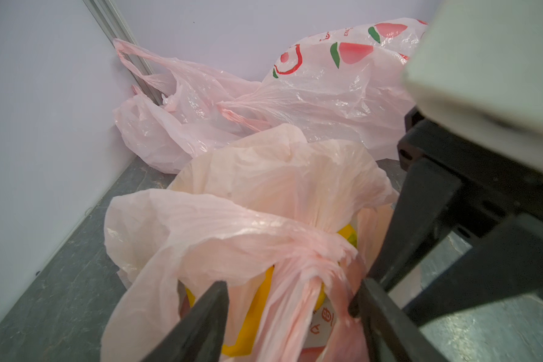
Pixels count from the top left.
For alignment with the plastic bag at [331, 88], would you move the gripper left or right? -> Right, judging by the image.
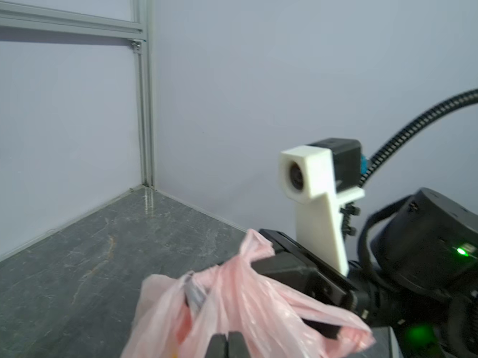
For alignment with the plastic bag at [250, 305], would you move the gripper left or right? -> Right, judging by the image.
